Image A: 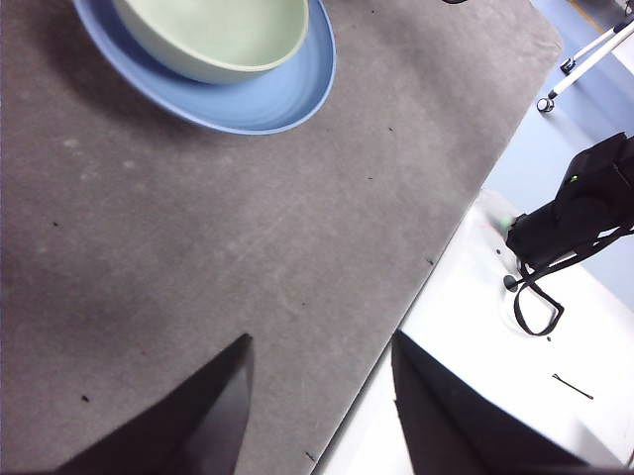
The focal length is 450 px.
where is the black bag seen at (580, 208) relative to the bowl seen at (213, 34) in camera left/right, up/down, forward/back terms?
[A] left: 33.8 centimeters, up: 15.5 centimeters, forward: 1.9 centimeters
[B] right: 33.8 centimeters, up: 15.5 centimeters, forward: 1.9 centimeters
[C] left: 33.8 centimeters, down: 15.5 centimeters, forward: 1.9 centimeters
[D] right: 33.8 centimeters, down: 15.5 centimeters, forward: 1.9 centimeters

[D]

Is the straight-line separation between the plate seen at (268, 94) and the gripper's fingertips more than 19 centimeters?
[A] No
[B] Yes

[B]

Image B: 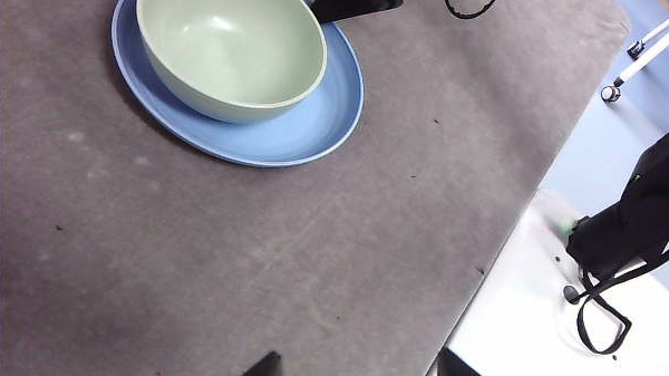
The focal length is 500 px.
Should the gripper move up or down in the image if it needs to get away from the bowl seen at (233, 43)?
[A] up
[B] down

[B]

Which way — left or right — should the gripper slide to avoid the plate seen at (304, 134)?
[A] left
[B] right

[B]

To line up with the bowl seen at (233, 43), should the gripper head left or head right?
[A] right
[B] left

[B]

